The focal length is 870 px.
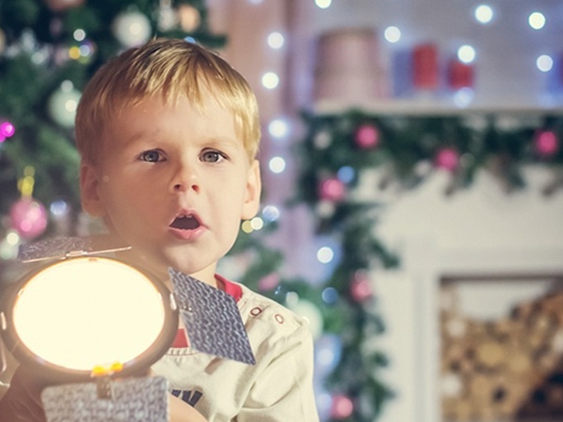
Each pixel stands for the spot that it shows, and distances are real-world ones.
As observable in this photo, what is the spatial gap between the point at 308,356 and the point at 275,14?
248cm

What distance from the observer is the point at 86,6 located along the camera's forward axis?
7.58 ft

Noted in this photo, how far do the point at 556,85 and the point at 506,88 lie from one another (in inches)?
7.3

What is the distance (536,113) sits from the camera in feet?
10.1

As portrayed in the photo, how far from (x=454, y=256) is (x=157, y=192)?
2.49 metres

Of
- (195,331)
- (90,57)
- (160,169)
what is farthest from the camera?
(90,57)

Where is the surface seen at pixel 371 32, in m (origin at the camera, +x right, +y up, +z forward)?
(0.31, 0.62, 3.04)

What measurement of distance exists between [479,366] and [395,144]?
903 millimetres

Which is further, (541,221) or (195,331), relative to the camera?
(541,221)

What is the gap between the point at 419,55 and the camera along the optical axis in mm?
3114

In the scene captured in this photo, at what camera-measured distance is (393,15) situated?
3.28m

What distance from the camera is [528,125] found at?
308 cm

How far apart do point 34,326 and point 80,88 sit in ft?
5.79

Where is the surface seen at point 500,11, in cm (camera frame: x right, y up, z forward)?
(82, 75, 334)

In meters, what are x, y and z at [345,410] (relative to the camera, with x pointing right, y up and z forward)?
(0.21, -0.66, 2.91)

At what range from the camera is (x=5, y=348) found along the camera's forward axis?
595 millimetres

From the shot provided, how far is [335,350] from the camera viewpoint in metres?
3.01

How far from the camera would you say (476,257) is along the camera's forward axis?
3.11 metres

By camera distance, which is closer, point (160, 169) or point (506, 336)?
point (160, 169)

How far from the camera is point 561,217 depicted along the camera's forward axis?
3.14m

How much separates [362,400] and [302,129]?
990mm

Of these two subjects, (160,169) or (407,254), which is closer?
(160,169)

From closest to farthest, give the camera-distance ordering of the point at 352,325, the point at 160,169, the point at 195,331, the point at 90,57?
the point at 195,331, the point at 160,169, the point at 90,57, the point at 352,325
